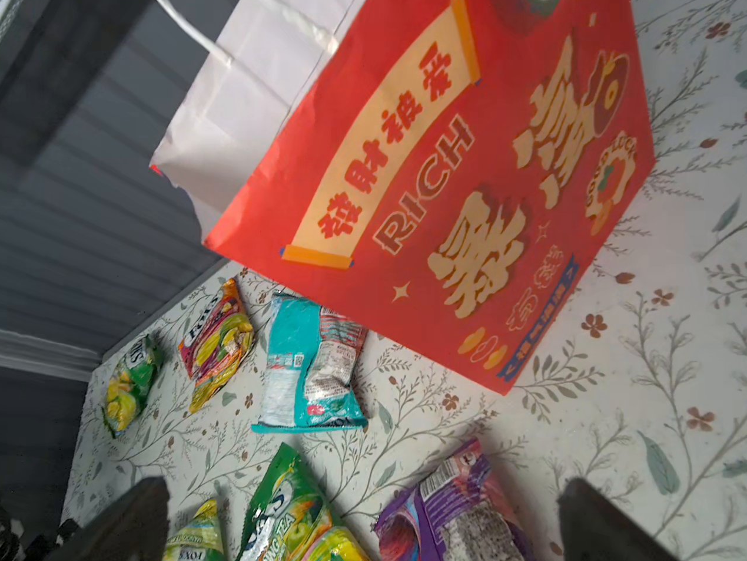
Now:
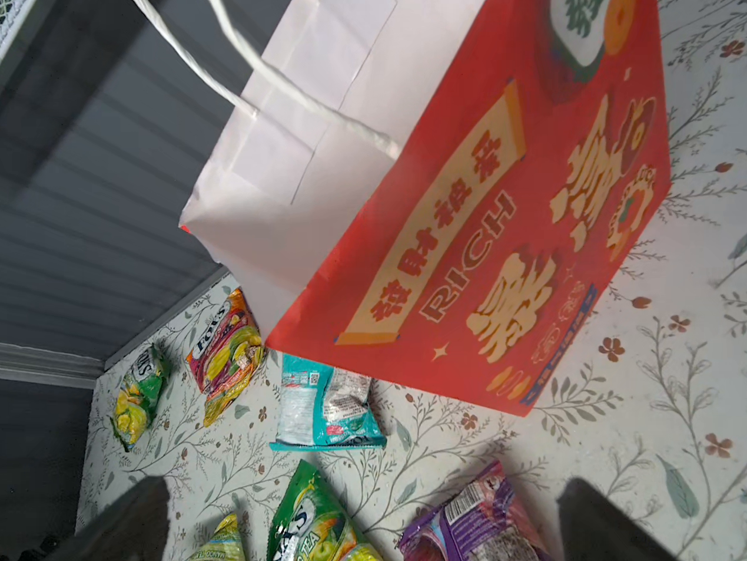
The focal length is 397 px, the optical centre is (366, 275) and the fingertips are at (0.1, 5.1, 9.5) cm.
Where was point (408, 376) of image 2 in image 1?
[368, 317]
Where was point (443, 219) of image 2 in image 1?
[392, 133]
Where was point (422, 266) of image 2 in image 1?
[372, 183]
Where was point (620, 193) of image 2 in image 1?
[596, 157]
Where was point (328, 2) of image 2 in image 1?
out of view
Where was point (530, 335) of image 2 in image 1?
[502, 295]
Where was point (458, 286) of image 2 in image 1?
[415, 216]
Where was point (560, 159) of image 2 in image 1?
[521, 96]
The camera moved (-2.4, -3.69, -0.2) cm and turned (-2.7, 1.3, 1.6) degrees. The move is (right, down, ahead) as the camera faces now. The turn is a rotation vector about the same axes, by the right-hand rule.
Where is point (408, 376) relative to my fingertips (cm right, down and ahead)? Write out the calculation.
Match in image 1: (368, 317)
Lens distortion: small
Without the rotation = (368, 317) rotated by (2.7, -1.3, -1.6) degrees = (360, 298)
Disparity in y = 298 - 376 = -78 px
Pixels from centre = 298 - 275 = 23 px
Depth = (focal length * move down - pixels from centre * move ahead) / disparity = (397 * (-3.69) - 23 * (-0.2)) / (-78) = (-1464.93 - (-4.6)) / (-78) = -1460.33 / (-78) = 18.7 cm
Right of the camera ~ 2.0 cm
Down from the camera ~ 4.4 cm
From the fingertips = (right, down, depth) - fingertips = (2.0, 4.4, 18.7) - (0.1, 5.1, 9.5) = (1.9, -0.7, 9.2) cm
Would the fingertips close on that exact spot? no
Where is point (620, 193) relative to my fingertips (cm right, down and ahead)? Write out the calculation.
Match in image 1: (596, 157)
Lens distortion: small
Without the rotation = (596, 157) rotated by (2.7, -1.3, -1.6) degrees = (584, 132)
Disparity in y = 132 - 193 = -61 px
Pixels from centre = 132 - 275 = -143 px
Depth = (focal length * move down - pixels from centre * move ahead) / disparity = (397 * (-3.69) - (-143) * (-0.2)) / (-61) = (-1464.93 - 28.6) / (-61) = -1493.53 / (-61) = 24.5 cm
Right of the camera ~ 15.8 cm
Down from the camera ~ -4.7 cm
From the fingertips = (right, down, depth) - fingertips = (15.8, -4.7, 24.5) - (0.1, 5.1, 9.5) = (15.7, -9.8, 15.0) cm
Would the fingertips close on that exact spot? no
